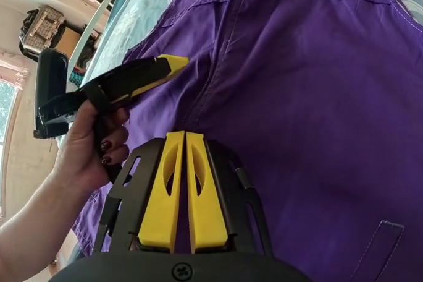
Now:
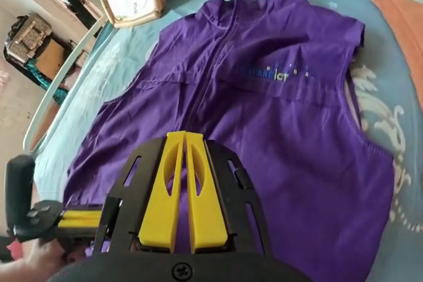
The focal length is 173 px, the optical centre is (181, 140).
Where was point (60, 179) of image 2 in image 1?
hidden
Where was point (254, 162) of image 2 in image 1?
[325, 54]
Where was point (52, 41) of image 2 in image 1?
[67, 29]
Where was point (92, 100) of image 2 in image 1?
[115, 58]
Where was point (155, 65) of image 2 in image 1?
[180, 3]
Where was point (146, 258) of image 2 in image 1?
on the gripper
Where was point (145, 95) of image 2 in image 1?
[174, 25]
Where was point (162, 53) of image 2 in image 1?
out of view
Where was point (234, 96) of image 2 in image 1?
out of view
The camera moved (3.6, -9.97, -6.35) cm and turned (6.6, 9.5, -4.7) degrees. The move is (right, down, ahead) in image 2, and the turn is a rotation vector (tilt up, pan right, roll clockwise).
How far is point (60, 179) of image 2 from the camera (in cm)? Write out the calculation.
Same point in image 1: hidden, so can't triangulate
Estimated depth: about 51.9 cm
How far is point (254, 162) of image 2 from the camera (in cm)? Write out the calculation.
Same point in image 1: (325, 54)
Lens distortion: too large to triangulate
Estimated depth: about 24.1 cm
